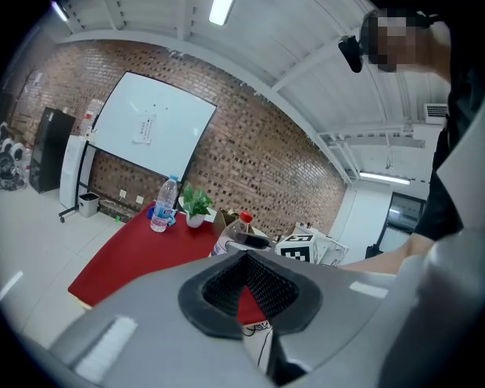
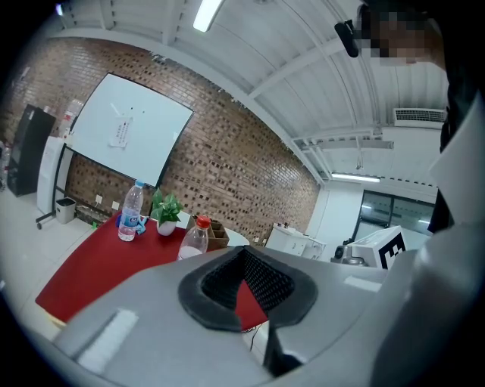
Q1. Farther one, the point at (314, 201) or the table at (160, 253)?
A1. The point at (314, 201).

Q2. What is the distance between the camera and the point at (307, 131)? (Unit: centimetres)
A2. 212.0 centimetres.

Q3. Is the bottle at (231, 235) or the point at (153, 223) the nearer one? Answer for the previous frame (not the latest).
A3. The bottle at (231, 235).

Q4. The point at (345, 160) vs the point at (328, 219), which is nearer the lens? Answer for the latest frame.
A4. The point at (345, 160).

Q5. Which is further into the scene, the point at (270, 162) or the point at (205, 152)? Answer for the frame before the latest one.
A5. The point at (270, 162).

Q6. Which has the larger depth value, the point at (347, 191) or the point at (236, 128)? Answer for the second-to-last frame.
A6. The point at (347, 191).

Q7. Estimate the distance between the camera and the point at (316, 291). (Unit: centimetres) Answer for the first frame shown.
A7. 4.4 centimetres.

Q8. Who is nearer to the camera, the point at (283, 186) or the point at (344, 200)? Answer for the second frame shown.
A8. The point at (283, 186).

